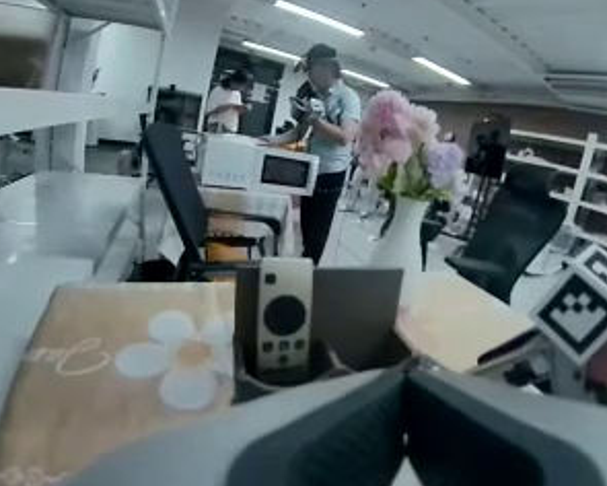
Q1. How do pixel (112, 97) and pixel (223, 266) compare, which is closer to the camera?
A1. pixel (223, 266)

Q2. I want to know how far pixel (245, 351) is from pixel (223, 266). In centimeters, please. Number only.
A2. 63.7

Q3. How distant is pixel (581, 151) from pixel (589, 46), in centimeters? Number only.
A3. 155.0

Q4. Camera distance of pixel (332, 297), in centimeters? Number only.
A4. 28.2

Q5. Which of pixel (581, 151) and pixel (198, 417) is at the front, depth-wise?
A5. pixel (198, 417)

